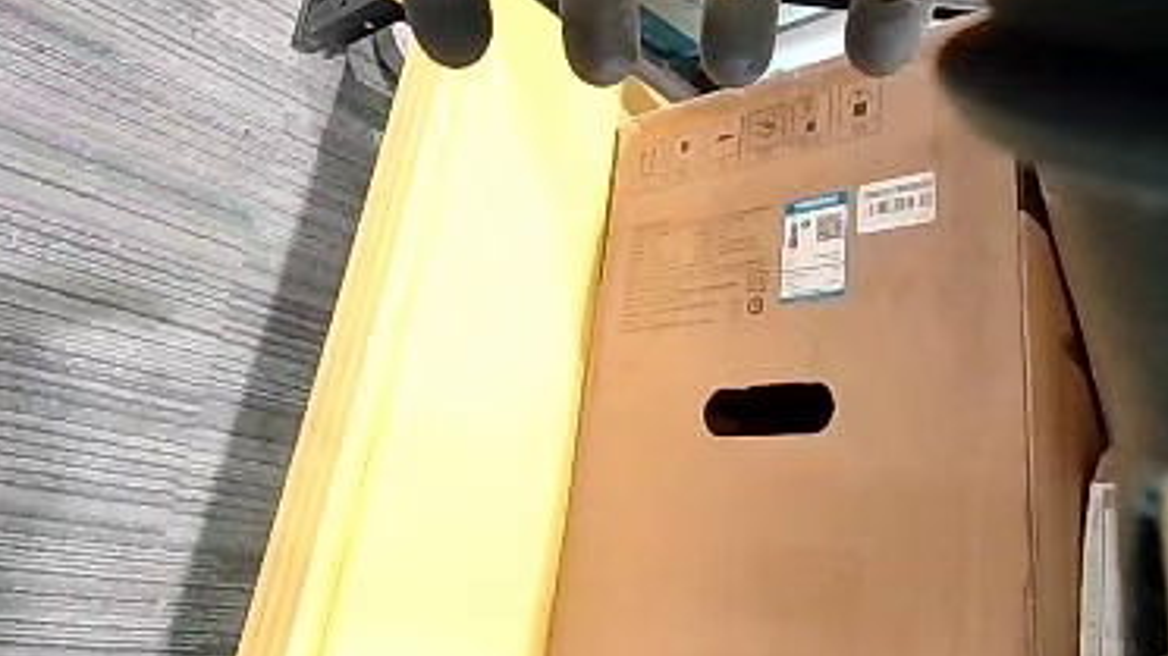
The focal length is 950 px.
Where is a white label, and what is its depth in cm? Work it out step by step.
Pixel: (896, 202)
Endpoints: (857, 210), (934, 196)
Span in the image = sqrt((934 - 857)^2 + (210 - 196)^2) = 78 px
Actual span ≈ 4.2 cm
Depth = focal length * actual span / span in the image = 950 * 4.2 / 78 = 51.2 cm
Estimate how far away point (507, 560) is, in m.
0.531
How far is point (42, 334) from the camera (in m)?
0.539
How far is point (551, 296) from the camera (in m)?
0.594
